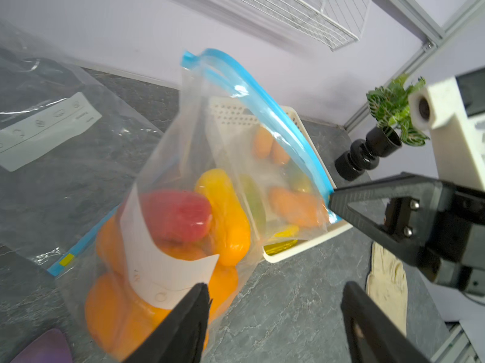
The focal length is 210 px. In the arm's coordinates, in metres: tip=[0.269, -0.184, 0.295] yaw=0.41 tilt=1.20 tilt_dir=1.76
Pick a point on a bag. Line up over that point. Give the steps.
Bag: pixel (67, 144)
Where the gripper would land: (174, 333)
Gap right in the picture ≈ -0.231 m
Gap up in the picture ≈ 0.231 m
Picture right, in the arm's axes = (cos(yaw), sin(yaw)) = (cos(0.41), sin(0.41)) = (0.917, 0.399)
Picture up, in the arm's axes = (-sin(yaw), cos(yaw)) = (-0.399, 0.917)
Move = gap right * picture right + gap up * picture up = -0.231 * (0.917, 0.399) + 0.231 * (-0.399, 0.917) = (-0.304, 0.120) m
Goal = tip + move = (0.269, -0.184) + (-0.304, 0.120) = (-0.035, -0.064) m
Length of the move = sqrt((-0.304)^2 + 0.120^2) = 0.327 m
Lined up before the move (within 0.02 m)? 0.327 >= 0.02, so no
